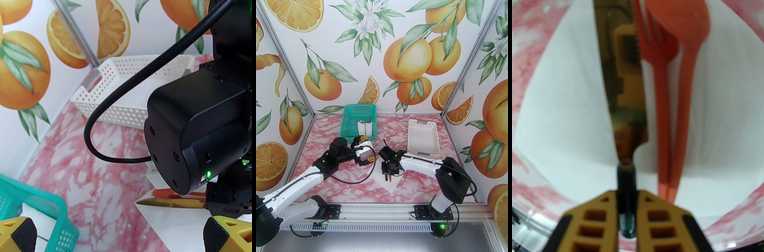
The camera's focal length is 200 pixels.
Operator: What about the knife blade seen at (167,202), within 16 in of the jaw tips?
Robot: yes
